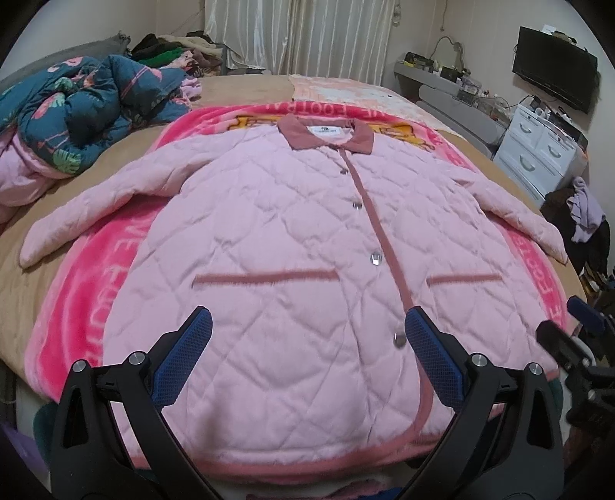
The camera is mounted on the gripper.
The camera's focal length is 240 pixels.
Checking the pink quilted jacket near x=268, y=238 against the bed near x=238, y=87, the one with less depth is the pink quilted jacket.
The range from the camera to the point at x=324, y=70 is 87.3 inches.
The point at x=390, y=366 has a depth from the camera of 7.0 inches.
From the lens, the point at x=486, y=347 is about 7.0 inches away.
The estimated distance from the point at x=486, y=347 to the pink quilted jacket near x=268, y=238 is 10.7 inches.
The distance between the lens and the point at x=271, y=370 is 6.5 inches.
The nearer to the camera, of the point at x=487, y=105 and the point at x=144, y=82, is the point at x=144, y=82.
